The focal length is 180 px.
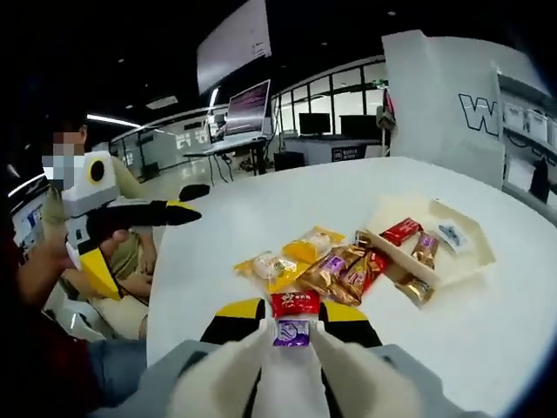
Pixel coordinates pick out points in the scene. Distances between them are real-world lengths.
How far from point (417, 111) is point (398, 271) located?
8.900 ft

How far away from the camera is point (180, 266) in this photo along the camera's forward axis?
0.223 metres

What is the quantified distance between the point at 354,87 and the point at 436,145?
2.349 meters

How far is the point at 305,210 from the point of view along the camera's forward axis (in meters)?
0.356

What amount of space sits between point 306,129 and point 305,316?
2.923 metres

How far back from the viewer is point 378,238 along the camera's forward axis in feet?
0.653

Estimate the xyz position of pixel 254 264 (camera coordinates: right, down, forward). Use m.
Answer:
(-0.040, 0.053, 0.206)

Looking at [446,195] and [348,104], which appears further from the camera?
[348,104]

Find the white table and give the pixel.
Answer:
[488,349]

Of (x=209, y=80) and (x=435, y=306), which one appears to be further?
(x=209, y=80)

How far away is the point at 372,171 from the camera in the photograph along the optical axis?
2.013ft

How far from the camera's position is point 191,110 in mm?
4387

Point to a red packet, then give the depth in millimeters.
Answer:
(295, 302), 156 millimeters

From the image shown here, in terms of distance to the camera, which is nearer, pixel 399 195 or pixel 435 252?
pixel 435 252

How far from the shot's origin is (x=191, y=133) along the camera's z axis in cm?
465.9

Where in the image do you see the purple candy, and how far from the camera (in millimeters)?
(291, 332), 114 millimeters

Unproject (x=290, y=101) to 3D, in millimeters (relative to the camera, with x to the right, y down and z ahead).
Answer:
(30, -3570, 4801)

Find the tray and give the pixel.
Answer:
(479, 252)

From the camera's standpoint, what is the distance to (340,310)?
0.088 meters

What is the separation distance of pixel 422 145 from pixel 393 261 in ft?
8.633

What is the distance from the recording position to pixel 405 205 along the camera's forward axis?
287 millimetres
